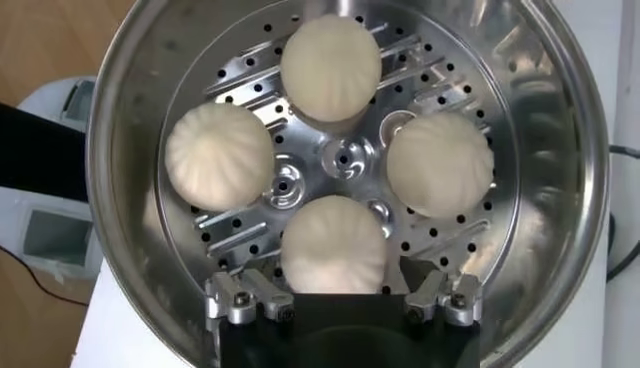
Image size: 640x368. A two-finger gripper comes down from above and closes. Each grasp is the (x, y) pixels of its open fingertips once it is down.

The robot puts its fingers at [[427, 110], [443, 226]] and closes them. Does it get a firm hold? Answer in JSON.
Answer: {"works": true}

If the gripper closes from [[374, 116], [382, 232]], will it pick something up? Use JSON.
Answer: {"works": false, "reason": "slips"}

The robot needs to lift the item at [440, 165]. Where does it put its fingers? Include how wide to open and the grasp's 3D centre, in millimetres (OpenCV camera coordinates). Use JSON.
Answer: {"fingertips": [[407, 114], [463, 222]], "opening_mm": 90, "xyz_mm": [83, -15, 246]}

